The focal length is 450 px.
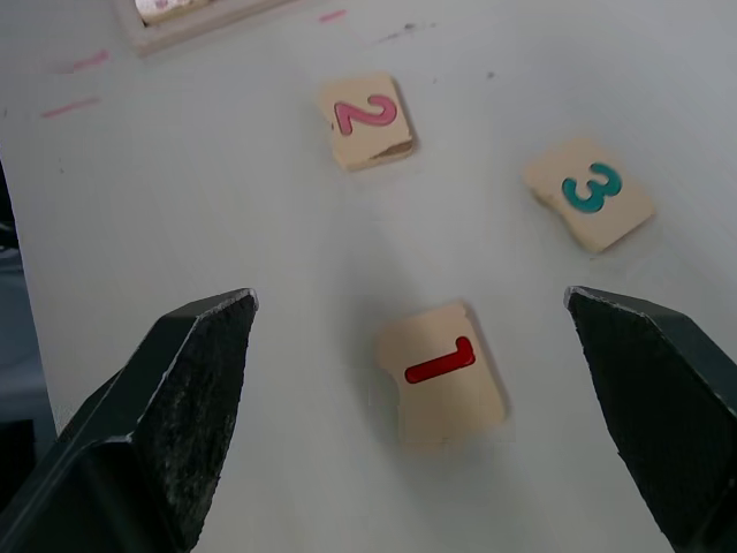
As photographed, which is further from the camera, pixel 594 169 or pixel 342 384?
pixel 594 169

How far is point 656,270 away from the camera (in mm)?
136

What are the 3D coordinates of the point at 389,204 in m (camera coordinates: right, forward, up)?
(0.007, 0.148, 0.022)

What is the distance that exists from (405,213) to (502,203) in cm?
3.2

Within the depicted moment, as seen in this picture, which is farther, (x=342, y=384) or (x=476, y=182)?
(x=476, y=182)

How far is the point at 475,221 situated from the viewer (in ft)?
0.474

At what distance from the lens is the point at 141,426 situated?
0.056 meters

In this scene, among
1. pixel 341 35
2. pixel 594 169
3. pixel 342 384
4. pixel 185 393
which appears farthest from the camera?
pixel 341 35

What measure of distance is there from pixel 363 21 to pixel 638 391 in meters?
0.163

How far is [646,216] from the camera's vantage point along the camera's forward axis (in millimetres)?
142

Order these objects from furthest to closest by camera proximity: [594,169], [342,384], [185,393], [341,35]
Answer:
[341,35], [594,169], [342,384], [185,393]

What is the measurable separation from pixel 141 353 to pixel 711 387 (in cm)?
8.0

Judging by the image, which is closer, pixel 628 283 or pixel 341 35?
pixel 628 283

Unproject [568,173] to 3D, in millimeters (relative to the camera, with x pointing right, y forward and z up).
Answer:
(67, 148, 33)

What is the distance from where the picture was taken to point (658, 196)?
0.144 m

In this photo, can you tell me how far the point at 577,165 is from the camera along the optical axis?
0.490 feet

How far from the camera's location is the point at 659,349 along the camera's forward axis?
70 millimetres

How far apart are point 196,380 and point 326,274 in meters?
0.074

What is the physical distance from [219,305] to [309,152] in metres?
0.088

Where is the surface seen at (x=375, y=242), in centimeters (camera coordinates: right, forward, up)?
(0.2, 14.3, 1.0)

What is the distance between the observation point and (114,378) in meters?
0.067

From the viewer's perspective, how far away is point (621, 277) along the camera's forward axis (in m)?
0.136
